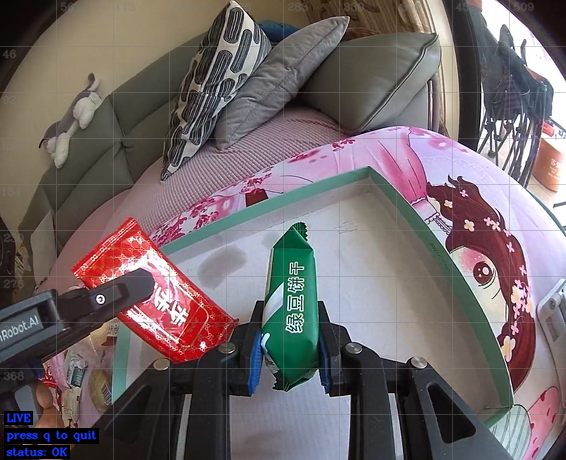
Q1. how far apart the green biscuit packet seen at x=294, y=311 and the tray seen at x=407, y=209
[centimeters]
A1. Around 12.4 cm.

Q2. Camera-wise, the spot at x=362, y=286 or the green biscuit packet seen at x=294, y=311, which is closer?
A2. The green biscuit packet seen at x=294, y=311 is closer to the camera.

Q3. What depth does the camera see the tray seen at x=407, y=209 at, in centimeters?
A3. 15.3 cm.

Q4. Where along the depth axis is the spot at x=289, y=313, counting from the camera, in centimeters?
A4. I'd say 9.7 cm.

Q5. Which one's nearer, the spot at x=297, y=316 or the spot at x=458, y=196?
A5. The spot at x=297, y=316.

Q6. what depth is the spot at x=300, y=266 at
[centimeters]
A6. Approximately 11.4 cm.

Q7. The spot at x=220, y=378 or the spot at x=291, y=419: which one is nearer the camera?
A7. I'd say the spot at x=220, y=378.

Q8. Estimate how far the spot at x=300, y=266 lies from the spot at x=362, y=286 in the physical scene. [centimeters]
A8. I'd say 6.4 cm.

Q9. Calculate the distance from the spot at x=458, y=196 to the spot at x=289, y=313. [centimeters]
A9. My estimate is 20.1 cm.

